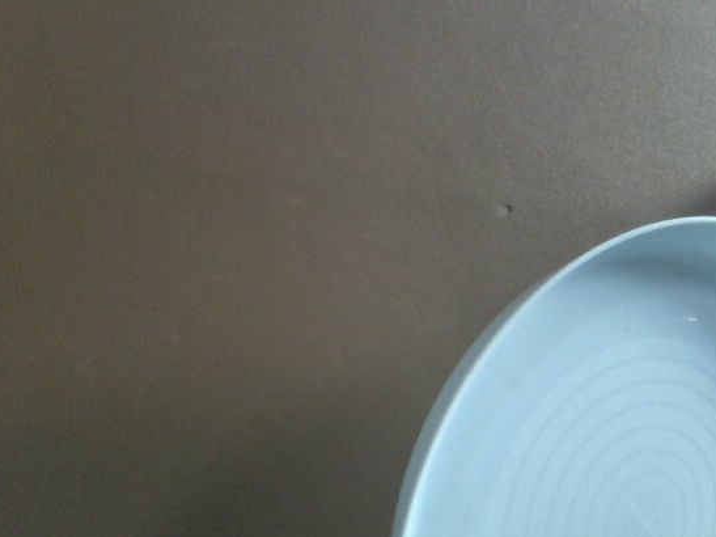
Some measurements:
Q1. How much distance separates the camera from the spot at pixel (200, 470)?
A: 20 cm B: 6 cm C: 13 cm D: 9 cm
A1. A

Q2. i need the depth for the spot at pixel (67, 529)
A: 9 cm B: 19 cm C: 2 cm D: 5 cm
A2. B

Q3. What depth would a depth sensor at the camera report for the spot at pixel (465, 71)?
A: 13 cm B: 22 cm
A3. B

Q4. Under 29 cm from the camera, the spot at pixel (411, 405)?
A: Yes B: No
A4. A

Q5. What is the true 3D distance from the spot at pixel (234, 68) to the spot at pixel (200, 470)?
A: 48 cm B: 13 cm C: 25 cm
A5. B

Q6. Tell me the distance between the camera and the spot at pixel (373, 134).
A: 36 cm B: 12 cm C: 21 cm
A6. C

